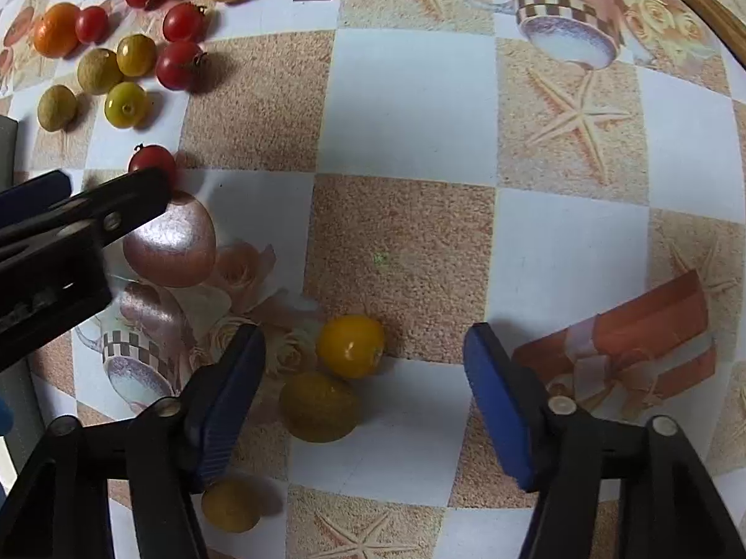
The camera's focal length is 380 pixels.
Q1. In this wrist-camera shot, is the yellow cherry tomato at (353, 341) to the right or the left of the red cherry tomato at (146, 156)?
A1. right

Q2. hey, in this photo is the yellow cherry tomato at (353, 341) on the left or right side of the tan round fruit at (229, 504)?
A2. right

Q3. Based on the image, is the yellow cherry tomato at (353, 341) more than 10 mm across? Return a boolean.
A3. true

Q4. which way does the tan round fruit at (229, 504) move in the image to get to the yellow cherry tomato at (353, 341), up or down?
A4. up

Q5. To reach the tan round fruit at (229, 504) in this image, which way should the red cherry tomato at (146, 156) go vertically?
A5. down

